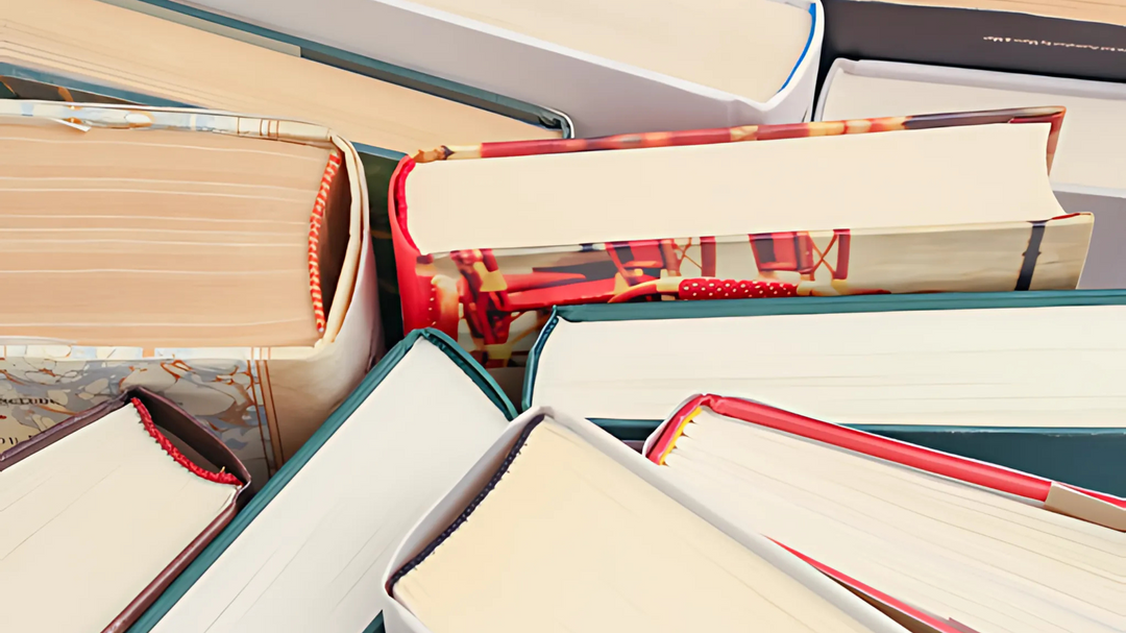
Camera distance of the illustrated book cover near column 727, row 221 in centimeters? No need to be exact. 22 cm
